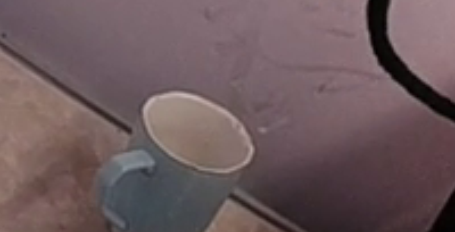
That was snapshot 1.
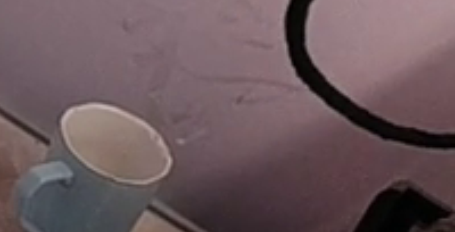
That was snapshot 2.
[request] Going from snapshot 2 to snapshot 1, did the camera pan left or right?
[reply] left
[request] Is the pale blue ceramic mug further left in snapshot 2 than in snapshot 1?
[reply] yes
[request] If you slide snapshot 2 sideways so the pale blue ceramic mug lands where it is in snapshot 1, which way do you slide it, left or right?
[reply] right
